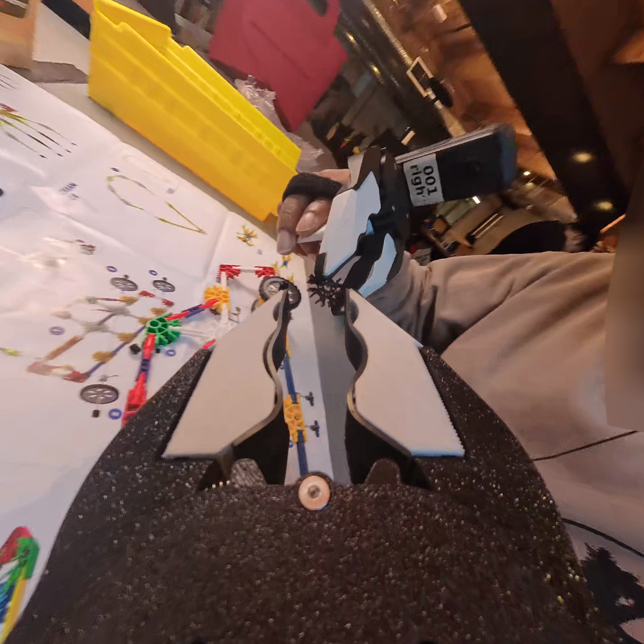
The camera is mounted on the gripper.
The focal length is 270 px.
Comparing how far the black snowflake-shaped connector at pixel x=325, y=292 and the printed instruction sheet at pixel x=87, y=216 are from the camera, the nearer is the black snowflake-shaped connector.
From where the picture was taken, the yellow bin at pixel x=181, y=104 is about 354 mm away.
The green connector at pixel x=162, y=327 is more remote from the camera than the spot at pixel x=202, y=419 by 138 mm.
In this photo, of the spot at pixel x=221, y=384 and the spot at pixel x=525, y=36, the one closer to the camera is the spot at pixel x=221, y=384.
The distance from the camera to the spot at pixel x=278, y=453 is 204 mm.
